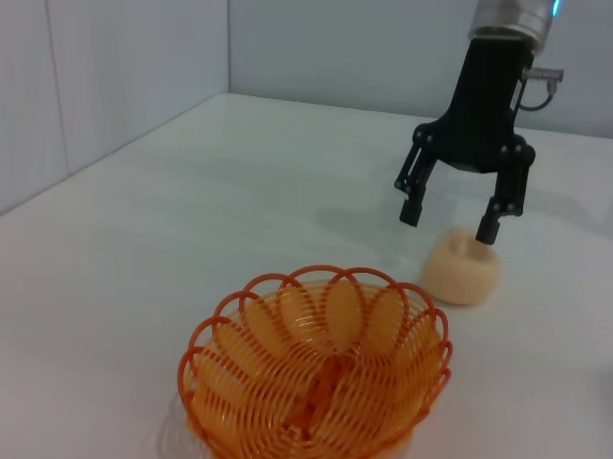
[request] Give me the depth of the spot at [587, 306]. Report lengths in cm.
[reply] 50.1 cm
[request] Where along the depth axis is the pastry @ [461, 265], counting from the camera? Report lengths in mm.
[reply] 471 mm
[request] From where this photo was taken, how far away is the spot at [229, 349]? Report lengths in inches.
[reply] 14.6 in
